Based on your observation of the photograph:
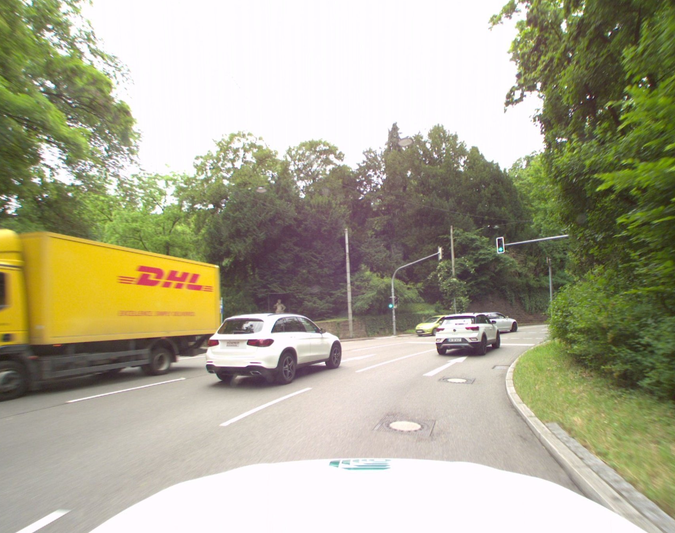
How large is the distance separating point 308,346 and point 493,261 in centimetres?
3040

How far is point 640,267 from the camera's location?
5.29m

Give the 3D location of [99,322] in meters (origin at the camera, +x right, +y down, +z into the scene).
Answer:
(-5.33, 1.27, 8.79)

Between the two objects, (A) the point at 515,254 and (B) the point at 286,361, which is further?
(A) the point at 515,254

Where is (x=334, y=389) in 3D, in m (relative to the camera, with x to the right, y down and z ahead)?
(-0.04, 2.55, 7.75)

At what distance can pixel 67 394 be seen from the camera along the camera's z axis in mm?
7704

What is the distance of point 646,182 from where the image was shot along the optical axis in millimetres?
4180

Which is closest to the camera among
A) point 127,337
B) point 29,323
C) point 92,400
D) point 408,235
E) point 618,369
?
point 618,369

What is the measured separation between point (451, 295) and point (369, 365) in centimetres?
2699

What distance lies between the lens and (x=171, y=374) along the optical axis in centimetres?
1037

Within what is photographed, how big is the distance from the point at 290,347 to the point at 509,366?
6.03 m

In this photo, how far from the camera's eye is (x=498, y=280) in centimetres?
3784

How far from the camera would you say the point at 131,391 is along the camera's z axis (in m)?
7.99

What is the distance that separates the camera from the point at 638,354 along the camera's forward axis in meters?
4.95

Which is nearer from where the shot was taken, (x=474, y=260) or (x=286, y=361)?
(x=286, y=361)

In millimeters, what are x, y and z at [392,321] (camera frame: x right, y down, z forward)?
(4928, 4774, 33242)

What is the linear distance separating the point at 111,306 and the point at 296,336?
14.1ft

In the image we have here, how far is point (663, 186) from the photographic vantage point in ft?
14.1

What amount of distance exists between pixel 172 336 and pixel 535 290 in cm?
3769

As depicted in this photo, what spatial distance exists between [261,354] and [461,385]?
14.4 ft

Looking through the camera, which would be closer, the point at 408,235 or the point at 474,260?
the point at 474,260

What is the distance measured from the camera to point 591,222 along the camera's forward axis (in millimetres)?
7628

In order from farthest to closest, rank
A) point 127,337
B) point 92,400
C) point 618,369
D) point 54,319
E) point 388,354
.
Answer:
point 388,354
point 127,337
point 54,319
point 92,400
point 618,369
